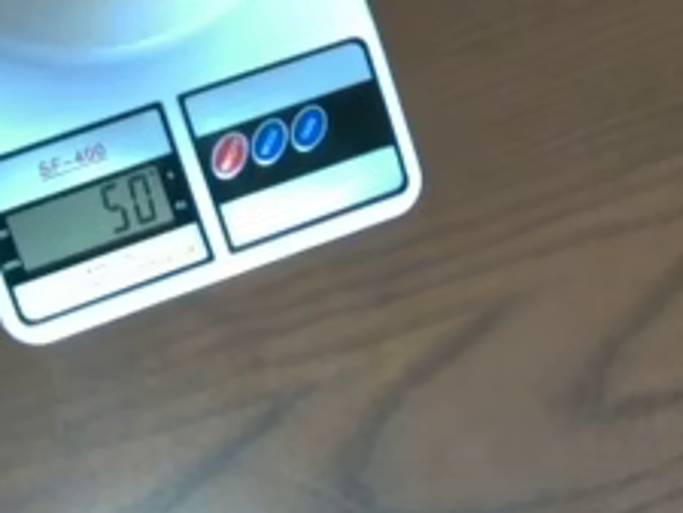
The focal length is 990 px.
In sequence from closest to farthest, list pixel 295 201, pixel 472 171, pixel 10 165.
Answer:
pixel 10 165, pixel 295 201, pixel 472 171

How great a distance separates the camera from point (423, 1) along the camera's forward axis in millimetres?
378

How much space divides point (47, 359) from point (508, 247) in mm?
173

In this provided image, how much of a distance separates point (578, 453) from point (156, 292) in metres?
0.168

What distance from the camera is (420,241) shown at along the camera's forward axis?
1.208ft

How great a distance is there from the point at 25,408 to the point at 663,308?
239 mm

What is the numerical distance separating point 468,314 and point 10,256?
0.543 feet

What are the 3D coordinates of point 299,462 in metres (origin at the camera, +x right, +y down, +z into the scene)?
(-0.016, 0.073, 0.348)

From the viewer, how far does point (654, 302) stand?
390 mm

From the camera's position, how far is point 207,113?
13.00 inches

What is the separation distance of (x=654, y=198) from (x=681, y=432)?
3.48 inches

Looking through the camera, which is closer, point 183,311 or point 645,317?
point 183,311

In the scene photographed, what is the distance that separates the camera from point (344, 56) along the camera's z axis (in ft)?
1.131

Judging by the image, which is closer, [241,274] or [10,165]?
[10,165]

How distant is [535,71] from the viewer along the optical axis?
0.387 metres

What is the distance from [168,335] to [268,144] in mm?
74

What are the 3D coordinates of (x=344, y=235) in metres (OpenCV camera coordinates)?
(0.000, -0.007, 0.359)

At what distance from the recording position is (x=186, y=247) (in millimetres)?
328

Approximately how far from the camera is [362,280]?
36.1 cm

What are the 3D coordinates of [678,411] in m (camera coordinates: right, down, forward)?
(0.124, 0.059, 0.388)

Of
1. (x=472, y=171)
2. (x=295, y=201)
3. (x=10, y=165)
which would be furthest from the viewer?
(x=472, y=171)

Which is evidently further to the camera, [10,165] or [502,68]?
[502,68]

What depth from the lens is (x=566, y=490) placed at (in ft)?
1.224
